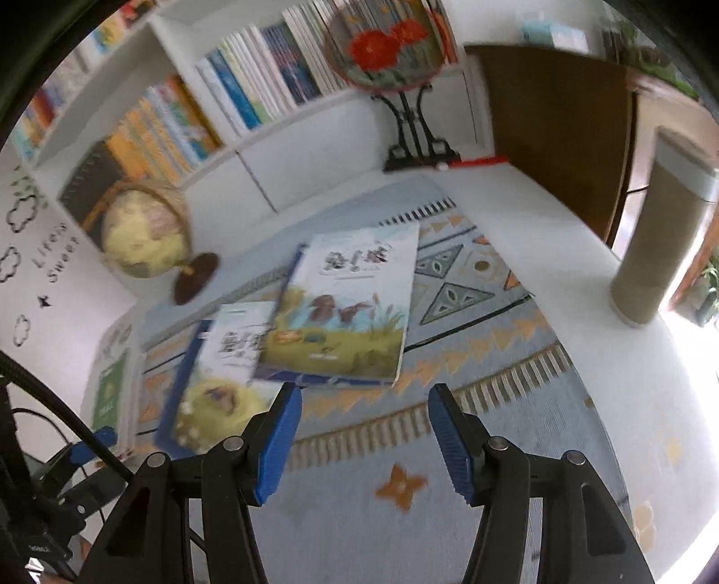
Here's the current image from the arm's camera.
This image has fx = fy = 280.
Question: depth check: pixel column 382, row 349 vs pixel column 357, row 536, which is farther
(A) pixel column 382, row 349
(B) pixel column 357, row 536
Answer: (A) pixel column 382, row 349

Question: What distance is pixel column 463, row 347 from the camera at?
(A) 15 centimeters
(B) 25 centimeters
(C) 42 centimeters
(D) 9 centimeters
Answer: (B) 25 centimeters

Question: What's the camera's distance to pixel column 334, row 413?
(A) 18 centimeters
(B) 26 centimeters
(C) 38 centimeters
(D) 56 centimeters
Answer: (B) 26 centimeters

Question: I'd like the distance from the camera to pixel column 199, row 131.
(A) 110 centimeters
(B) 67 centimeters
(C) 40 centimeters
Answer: (C) 40 centimeters

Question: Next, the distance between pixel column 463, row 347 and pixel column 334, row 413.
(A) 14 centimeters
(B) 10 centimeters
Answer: (A) 14 centimeters

